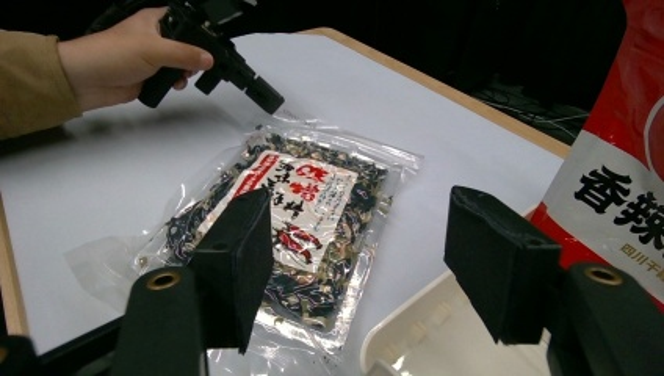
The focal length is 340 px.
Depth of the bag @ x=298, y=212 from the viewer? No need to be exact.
The depth is 11 in.
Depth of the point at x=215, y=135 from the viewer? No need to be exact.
The depth is 15 in.
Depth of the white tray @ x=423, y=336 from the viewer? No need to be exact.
The depth is 9 in.
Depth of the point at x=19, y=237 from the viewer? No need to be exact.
The depth is 11 in.
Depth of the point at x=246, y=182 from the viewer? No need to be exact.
The depth is 12 in.
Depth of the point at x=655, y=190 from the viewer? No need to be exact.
The depth is 7 in.
